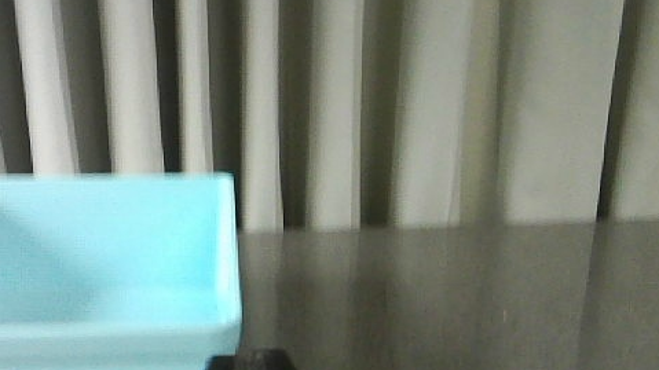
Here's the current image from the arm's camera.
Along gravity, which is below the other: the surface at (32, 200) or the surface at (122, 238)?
surface at (122, 238)
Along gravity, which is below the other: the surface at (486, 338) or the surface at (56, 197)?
surface at (486, 338)
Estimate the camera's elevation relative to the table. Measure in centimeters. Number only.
22.7
